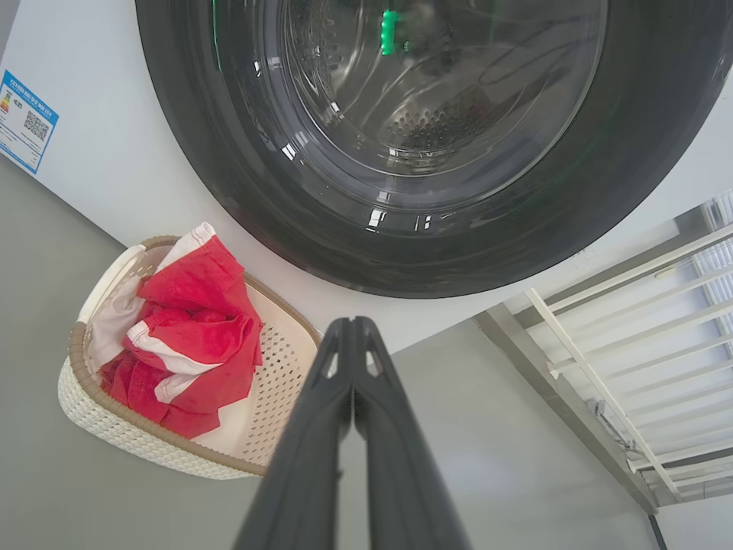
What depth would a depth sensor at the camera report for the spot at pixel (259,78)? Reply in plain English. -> Along the camera's viewing axis, the spot at pixel (259,78) is 349 mm out.
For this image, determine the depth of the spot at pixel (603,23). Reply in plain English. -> The spot at pixel (603,23) appears at a camera distance of 282 mm.
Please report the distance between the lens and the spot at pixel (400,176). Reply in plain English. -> The photo places the spot at pixel (400,176) at a depth of 413 mm.
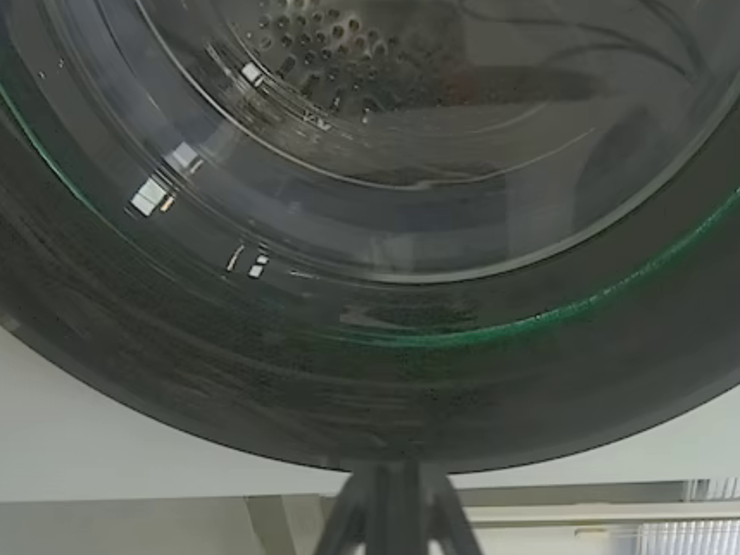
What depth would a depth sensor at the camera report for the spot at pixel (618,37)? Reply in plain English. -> Along the camera's viewing axis, the spot at pixel (618,37) is 346 mm out.
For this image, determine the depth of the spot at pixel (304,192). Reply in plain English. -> The spot at pixel (304,192) appears at a camera distance of 403 mm.
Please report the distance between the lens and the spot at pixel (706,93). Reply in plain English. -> The photo places the spot at pixel (706,93) at a depth of 334 mm.
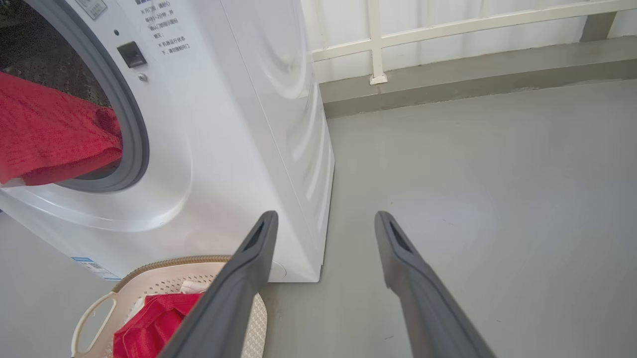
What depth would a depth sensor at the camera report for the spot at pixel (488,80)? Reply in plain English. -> Along the camera's viewing axis, the spot at pixel (488,80) is 891 mm out.
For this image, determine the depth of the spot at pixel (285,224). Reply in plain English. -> The spot at pixel (285,224) appears at a camera distance of 363 mm.
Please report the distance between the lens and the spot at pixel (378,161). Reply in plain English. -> The photo places the spot at pixel (378,161) at a depth of 762 mm.
